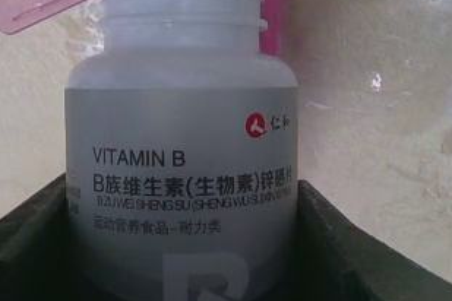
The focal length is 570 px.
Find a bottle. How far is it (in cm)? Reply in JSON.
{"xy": [182, 116], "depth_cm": 10.2}
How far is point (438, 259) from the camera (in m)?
0.209
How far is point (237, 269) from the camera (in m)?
0.084
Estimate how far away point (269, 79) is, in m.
0.110
